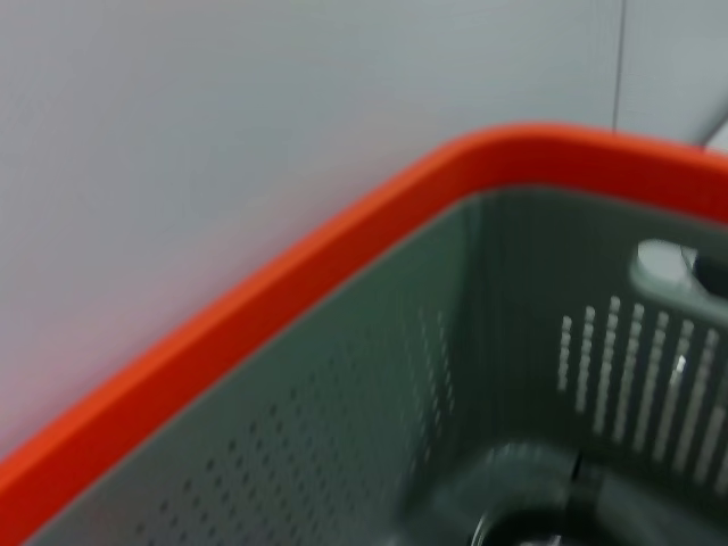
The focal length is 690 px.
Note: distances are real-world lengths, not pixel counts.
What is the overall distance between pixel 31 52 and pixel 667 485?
0.332 metres

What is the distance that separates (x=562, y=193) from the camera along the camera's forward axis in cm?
27.9

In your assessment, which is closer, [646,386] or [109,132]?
[109,132]

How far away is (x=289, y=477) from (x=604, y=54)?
29.2 centimetres

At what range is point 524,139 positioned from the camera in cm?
27.1

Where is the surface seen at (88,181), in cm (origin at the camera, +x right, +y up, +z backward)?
(-7.6, 2.7, -19.7)

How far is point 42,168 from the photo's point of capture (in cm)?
18.6

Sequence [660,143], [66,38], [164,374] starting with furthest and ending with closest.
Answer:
1. [660,143]
2. [164,374]
3. [66,38]

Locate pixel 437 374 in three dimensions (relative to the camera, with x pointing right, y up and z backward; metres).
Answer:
(0.038, -0.046, -0.329)

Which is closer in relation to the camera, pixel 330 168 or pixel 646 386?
pixel 330 168

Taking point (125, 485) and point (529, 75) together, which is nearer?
point (125, 485)

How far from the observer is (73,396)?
0.223m

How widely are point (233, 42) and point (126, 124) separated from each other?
4.2 centimetres

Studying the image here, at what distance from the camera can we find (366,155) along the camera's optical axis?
27.7 centimetres

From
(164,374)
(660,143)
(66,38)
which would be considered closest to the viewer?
(66,38)

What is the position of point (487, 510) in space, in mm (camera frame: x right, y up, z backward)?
(68, -121, -361)

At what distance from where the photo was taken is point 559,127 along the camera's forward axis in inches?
10.59

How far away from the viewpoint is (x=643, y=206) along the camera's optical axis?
0.264 meters

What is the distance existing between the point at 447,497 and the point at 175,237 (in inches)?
8.76

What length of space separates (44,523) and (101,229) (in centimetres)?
8.8

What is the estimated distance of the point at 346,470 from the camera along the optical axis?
1.015 ft

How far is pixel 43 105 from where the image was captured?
18.0 cm

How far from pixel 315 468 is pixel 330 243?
0.104 m
